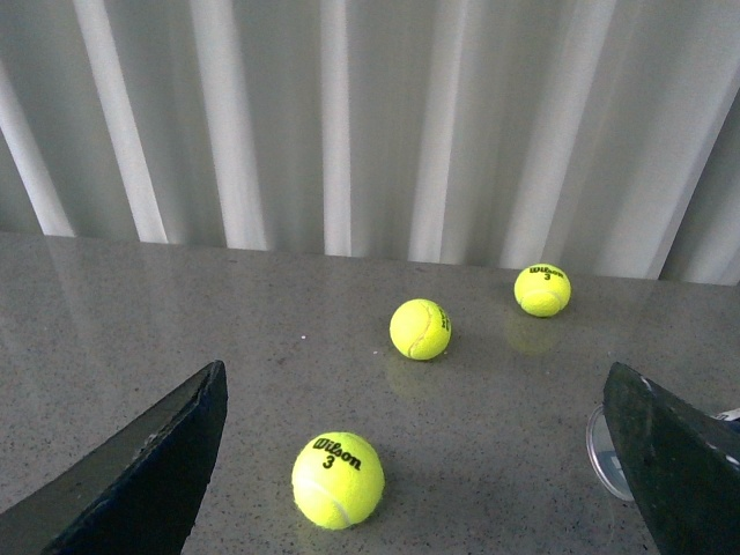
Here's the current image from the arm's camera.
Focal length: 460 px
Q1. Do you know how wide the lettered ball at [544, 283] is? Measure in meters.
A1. 0.067 m

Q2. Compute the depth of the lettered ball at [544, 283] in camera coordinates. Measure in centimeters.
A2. 57.1 cm

